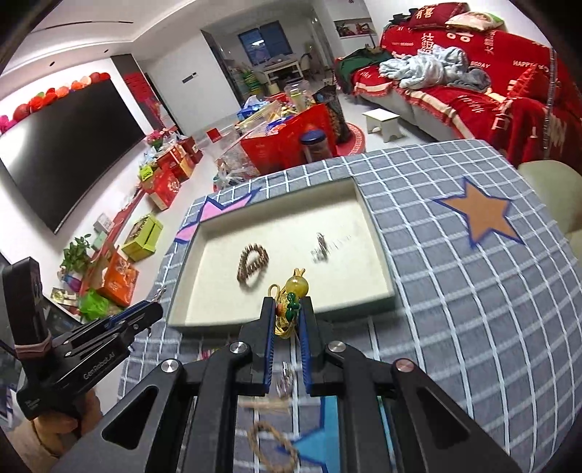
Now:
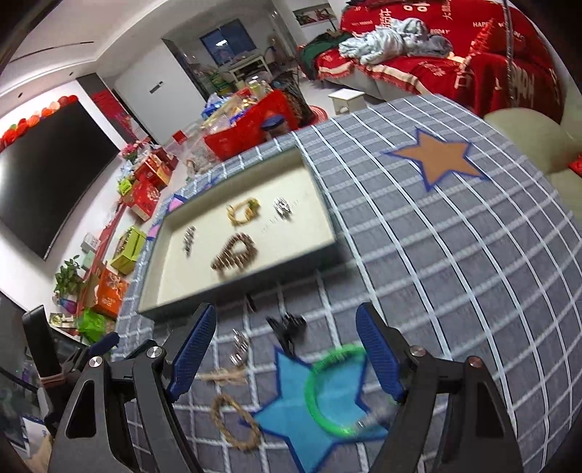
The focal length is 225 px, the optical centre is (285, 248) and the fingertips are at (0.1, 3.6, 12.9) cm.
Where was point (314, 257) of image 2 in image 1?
[372, 303]
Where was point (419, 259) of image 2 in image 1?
[459, 315]
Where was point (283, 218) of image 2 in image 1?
[335, 253]
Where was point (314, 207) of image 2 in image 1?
[368, 249]
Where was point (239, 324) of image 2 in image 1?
[285, 356]
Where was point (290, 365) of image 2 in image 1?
[334, 401]
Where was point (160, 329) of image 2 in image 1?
[189, 344]
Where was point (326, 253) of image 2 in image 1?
[383, 301]
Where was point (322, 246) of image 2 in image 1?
[383, 296]
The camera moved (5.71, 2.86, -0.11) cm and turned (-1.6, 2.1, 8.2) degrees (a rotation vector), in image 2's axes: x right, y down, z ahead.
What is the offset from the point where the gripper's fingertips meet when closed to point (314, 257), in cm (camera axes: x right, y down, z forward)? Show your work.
Same point in image 1: (372, 303)
Lens distortion: too large to triangulate
Depth by eye ≈ 20.8 cm
Right of the camera = (x - centre x) * depth / focal length = (314 - 285) * 20.8 / 225 = 2.7 cm
Down from the camera = (y - centre y) * depth / focal length = (257 - 248) * 20.8 / 225 = 0.8 cm
From the fingertips = (right, down, depth) - fingertips = (2.7, 0.8, 20.8) - (0.1, 3.6, 12.9) = (2.6, -2.8, 7.9) cm
If I closed now, would that point be between the fingertips? no
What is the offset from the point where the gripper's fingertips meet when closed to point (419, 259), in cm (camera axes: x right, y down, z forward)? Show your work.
Same point in image 1: (459, 315)
Lens distortion: too large to triangulate
Depth by eye ≈ 18.6 cm
Right of the camera ≈ 12.8 cm
Down from the camera ≈ 1.0 cm
From the fingertips = (right, down, depth) - fingertips = (12.8, 1.0, 18.6) - (0.1, 3.6, 12.9) = (12.7, -2.6, 5.7) cm
If I closed now, would that point be between the fingertips? no
